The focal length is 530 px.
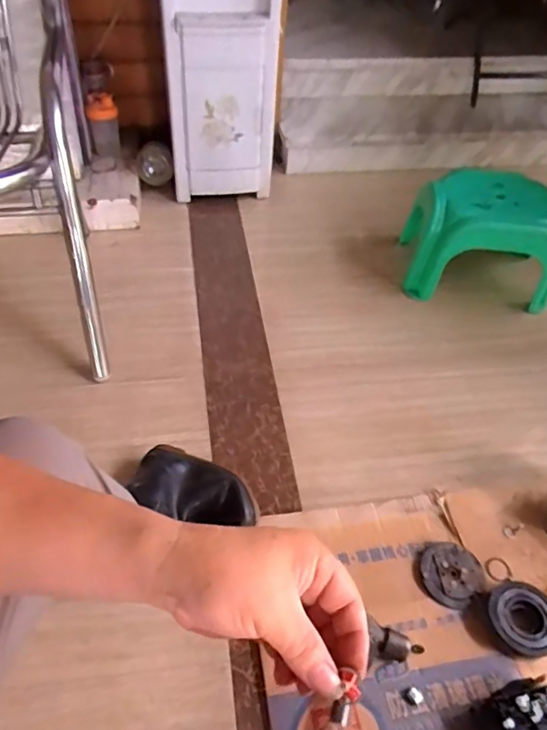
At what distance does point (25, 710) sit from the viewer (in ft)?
2.31

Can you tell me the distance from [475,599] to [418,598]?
0.290 feet

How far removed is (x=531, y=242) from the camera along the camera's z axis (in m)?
1.27

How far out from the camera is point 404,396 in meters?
1.16

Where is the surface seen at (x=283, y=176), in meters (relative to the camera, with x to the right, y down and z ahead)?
(0.033, -0.662, 1.879)

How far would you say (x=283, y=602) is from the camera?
284mm

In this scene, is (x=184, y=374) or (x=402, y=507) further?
(x=184, y=374)

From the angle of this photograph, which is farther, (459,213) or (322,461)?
(459,213)

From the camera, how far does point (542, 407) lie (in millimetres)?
1151

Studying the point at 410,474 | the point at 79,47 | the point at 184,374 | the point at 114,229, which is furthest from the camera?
the point at 79,47

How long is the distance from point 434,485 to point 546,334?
0.59 m

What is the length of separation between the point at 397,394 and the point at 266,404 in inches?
11.39

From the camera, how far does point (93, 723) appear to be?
703 mm

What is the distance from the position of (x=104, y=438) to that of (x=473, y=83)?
1.98m

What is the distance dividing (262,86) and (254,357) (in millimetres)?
835

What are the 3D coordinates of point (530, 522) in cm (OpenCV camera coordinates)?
(45.3, 27.8, 94.4)

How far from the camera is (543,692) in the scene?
703mm

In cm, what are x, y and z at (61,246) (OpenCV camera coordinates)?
(-55.7, -31.0, 137.2)

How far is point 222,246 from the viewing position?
150.1cm

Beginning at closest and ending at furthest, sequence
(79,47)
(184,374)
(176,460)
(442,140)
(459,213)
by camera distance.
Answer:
(176,460), (184,374), (459,213), (79,47), (442,140)

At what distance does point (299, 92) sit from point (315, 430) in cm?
150.3

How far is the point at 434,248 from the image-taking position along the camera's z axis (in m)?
1.30

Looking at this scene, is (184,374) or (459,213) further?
(459,213)
